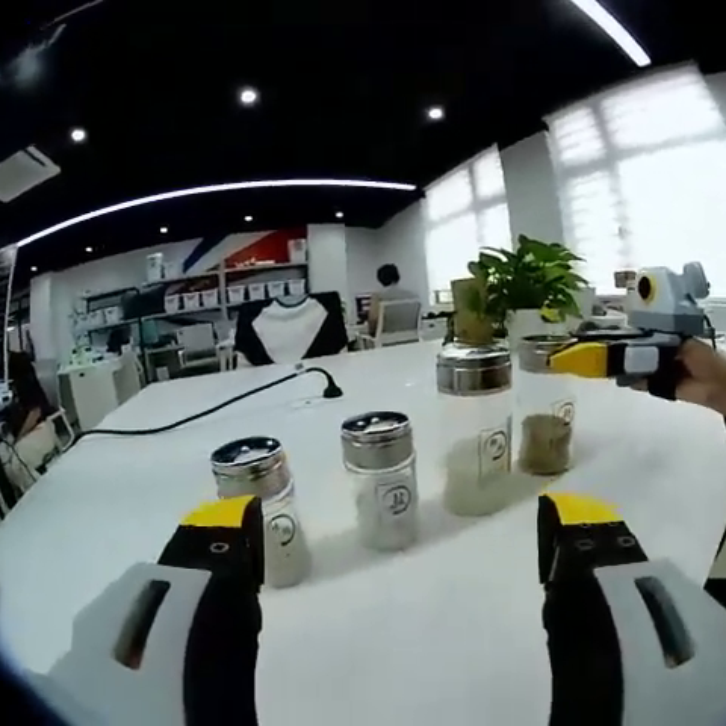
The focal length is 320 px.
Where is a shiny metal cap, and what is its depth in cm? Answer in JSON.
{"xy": [469, 369], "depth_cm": 20.5}
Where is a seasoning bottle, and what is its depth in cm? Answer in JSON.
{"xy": [378, 437], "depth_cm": 17.6}
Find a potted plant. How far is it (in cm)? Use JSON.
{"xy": [530, 286], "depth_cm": 86.3}
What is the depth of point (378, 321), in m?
2.700
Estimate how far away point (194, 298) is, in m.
4.208
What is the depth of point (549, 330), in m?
0.876
